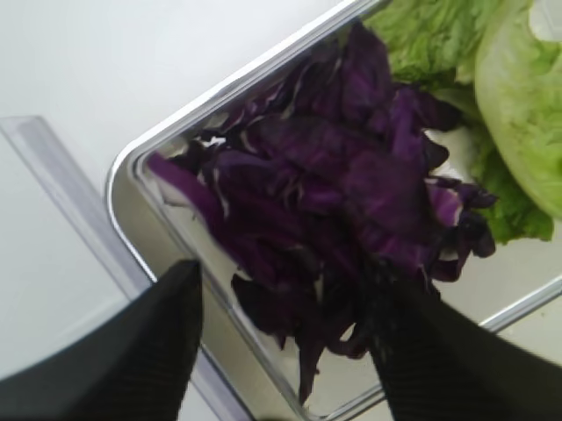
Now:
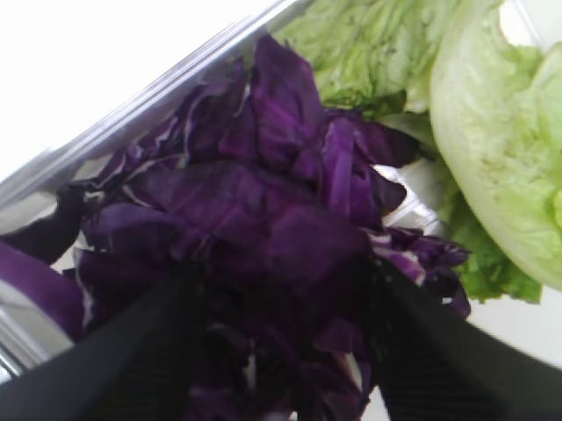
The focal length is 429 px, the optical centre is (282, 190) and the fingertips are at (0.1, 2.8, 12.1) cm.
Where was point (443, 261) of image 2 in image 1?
[476, 204]
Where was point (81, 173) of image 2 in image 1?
[210, 124]
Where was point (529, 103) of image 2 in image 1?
[549, 83]
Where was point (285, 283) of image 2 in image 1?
[359, 206]
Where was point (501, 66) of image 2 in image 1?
[529, 51]
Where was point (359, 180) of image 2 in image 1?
[414, 138]
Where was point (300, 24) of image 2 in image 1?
[382, 15]
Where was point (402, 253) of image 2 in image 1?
[447, 189]
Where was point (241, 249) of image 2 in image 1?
[326, 180]
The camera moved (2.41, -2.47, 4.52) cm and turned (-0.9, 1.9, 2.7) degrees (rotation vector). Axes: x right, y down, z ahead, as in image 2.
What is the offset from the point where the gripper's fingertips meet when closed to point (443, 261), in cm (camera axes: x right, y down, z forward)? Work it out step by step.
Match in image 1: (476, 204)
Lens distortion: small
With the camera's turn undone = (476, 204) rotated by (0.9, -1.9, -2.7) degrees = (459, 188)
Shift in y = 188 - 261 = -73 px
Pixels from centre = 188 - 190 = -2 px
Depth = (focal length * move down - pixels from centre * move ahead) / shift = (429 * (-2.47) - (-2) * 4.52) / (-73) = (-1059.63 - (-9.04)) / (-73) = -1050.59 / (-73) = 14.4 cm
Right of the camera = (x - centre x) * depth / focal length = (443 - 282) * 14.4 / 429 = 5.4 cm
Down from the camera = (y - centre y) * depth / focal length = (261 - 190) * 14.4 / 429 = 2.4 cm
From the fingertips = (right, down, depth) - fingertips = (5.4, 2.4, 14.4) - (0.1, 2.8, 12.1) = (5.3, -0.4, 2.3) cm
Between the fingers? no
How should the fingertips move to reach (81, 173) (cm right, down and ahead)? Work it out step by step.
Match in image 1: (210, 124)
Lens distortion: small
With the camera's turn undone = (210, 124) rotated by (0.9, -1.9, -2.7) degrees = (192, 120)
Shift in x = 192 - 81 = 111 px
Pixels from centre = 192 - 282 = -90 px
Depth = (focal length * move right - pixels from centre * move ahead) / shift = (429 * 2.41 - (-90) * 4.52) / 111 = (1033.89 - (-406.8)) / 111 = 1440.69 / 111 = 13.0 cm
Right of the camera = (x - centre x) * depth / focal length = (81 - 282) * 13.0 / 429 = -6.1 cm
Down from the camera = (y - centre y) * depth / focal length = (173 - 190) * 13.0 / 429 = -0.5 cm
From the fingertips = (right, down, depth) - fingertips = (-6.1, -0.5, 13.0) - (0.1, 2.8, 12.1) = (-6.2, -3.3, 0.9) cm
Between the fingers? no
